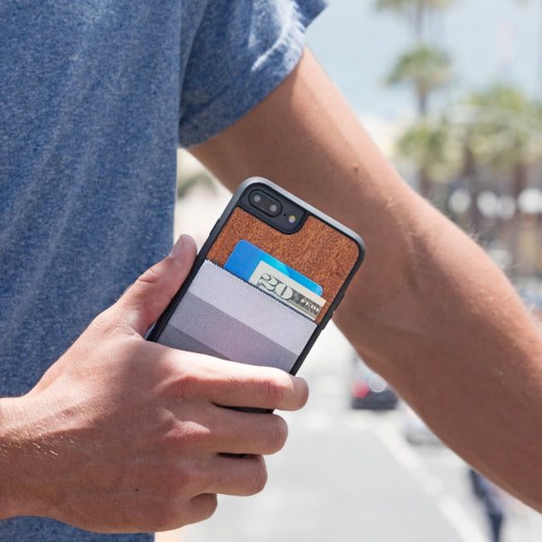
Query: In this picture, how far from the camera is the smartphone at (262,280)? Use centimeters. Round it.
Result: Roughly 74 cm.
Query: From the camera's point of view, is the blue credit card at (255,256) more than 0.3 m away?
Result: Yes.
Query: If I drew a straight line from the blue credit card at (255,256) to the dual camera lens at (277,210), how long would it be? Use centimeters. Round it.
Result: They're about 3 cm apart.
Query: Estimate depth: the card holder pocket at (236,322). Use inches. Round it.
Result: The camera is 29 in from the card holder pocket at (236,322).
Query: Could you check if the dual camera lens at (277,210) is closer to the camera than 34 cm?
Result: No.
